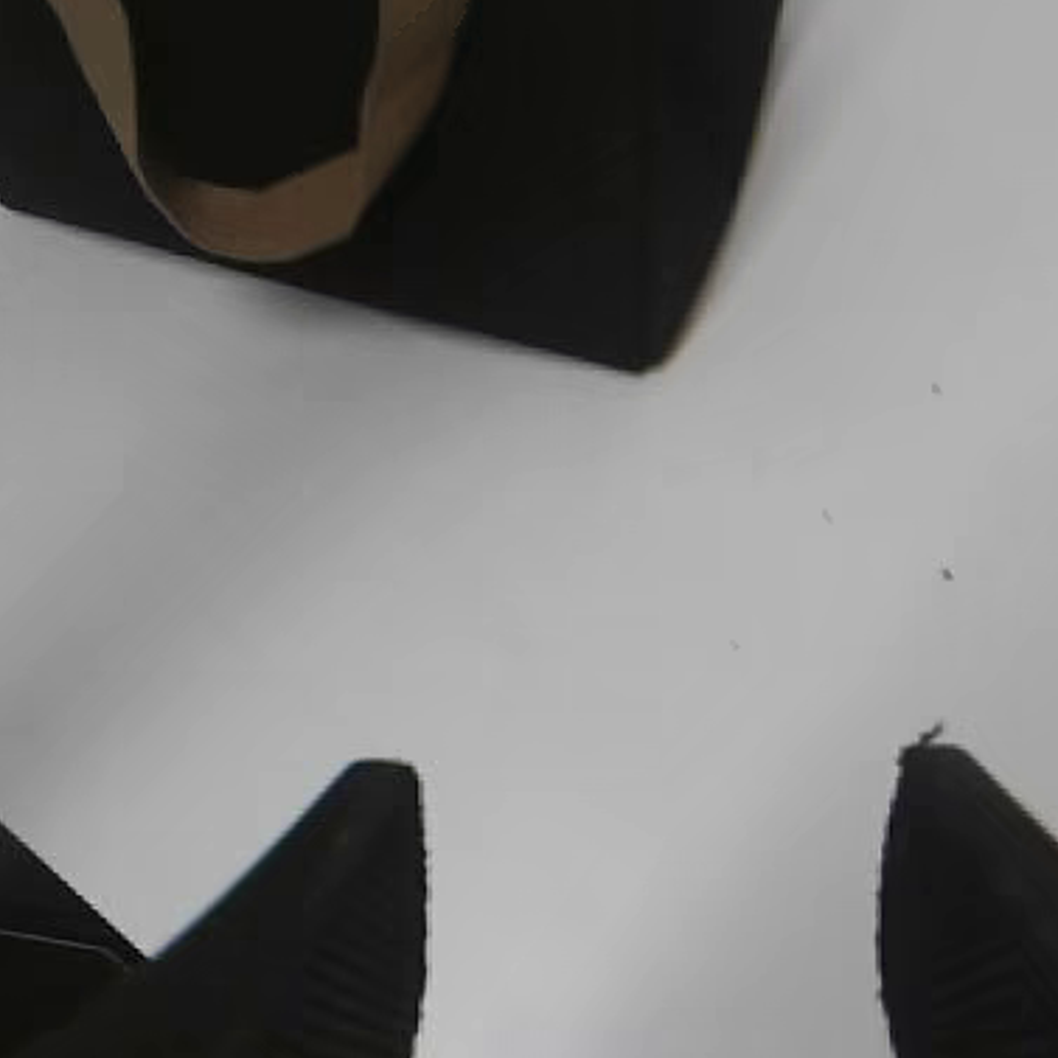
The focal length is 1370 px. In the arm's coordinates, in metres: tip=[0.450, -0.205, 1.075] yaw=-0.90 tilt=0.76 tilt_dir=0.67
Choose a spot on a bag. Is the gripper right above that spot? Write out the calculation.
Bag: at (551, 181)
Spot straight below the gripper: (640, 995)
Offset right in the picture ≈ -0.024 m
Offset up in the picture ≈ 0.213 m
Picture right, in the arm's axes = (cos(yaw), sin(yaw)) = (cos(-0.90), sin(-0.90)) = (0.622, -0.783)
Picture up, in the arm's axes = (-sin(yaw), cos(yaw)) = (0.783, 0.622)
Move = offset right × picture right + offset up × picture up = -0.024 × (0.622, -0.783) + 0.213 × (0.783, 0.622) = (0.152, 0.151) m
Target = tip + move = (0.450, -0.205) + (0.152, 0.151) = (0.602, -0.054) m
Length of the move = √(0.152² + 0.151²) = 0.214 m
Lined up (within 0.02 m)? 0.214 ≥ 0.02, so no
